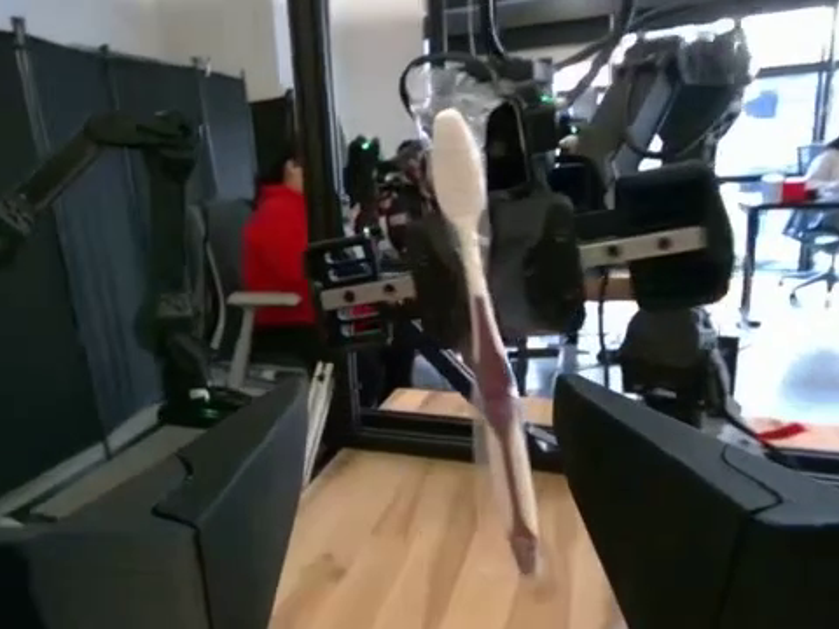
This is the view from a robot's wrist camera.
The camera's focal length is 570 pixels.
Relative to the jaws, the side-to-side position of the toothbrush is 1 centimetre to the right.
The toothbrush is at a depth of 17 centimetres.
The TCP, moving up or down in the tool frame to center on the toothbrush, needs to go 4 centimetres up.
